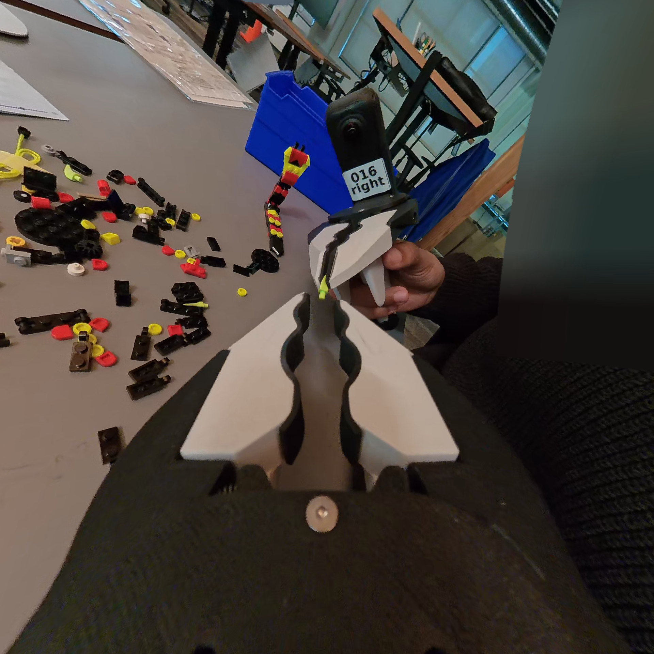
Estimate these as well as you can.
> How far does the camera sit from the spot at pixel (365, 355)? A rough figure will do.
~9 cm
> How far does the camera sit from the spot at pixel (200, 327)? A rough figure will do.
~21 cm
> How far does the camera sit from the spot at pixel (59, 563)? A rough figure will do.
~11 cm
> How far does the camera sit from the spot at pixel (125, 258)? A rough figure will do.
~20 cm
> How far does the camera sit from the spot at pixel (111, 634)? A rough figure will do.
~4 cm
